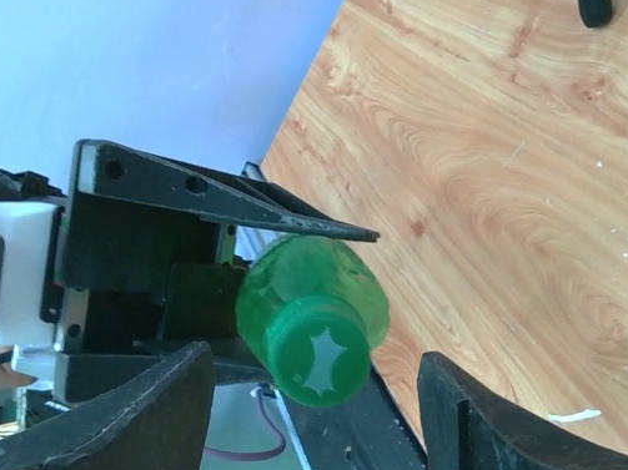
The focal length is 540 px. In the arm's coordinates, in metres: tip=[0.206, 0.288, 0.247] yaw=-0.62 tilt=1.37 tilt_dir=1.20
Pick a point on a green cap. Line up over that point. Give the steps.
Green cap: at (316, 343)
Going straight down, the gripper lands at: (328, 358)
Error right in the image ≈ -0.002 m
Error up in the image ≈ 0.005 m
Image right, in the arm's axes = (cos(yaw), sin(yaw)) = (cos(-0.62), sin(-0.62)) = (0.814, -0.581)
Image up, in the arm's axes = (-sin(yaw), cos(yaw)) = (0.581, 0.814)
Move = error right · image right + error up · image up = -0.002 · (0.814, -0.581) + 0.005 · (0.581, 0.814) = (0.001, 0.005) m
New position = tip + move = (0.206, 0.288) + (0.001, 0.005) = (0.207, 0.293) m
Distance to move = √(0.001² + 0.005²) = 0.005 m
Lined up before the move (within 0.02 m)? 0.005 < 0.02, so yes
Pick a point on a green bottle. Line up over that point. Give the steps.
Green bottle: at (312, 303)
Going straight down, the gripper lands at: (328, 358)
Error right in the image ≈ -0.003 m
Error up in the image ≈ 0.016 m
Image right, in the arm's axes = (cos(yaw), sin(yaw)) = (cos(-0.62), sin(-0.62)) = (0.814, -0.581)
Image up, in the arm's axes = (-sin(yaw), cos(yaw)) = (0.581, 0.814)
Move = error right · image right + error up · image up = -0.003 · (0.814, -0.581) + 0.016 · (0.581, 0.814) = (0.007, 0.015) m
New position = tip + move = (0.206, 0.288) + (0.007, 0.015) = (0.213, 0.303) m
Distance to move = √(0.007² + 0.015²) = 0.017 m
Lined up before the move (within 0.02 m)? 0.017 < 0.02, so yes
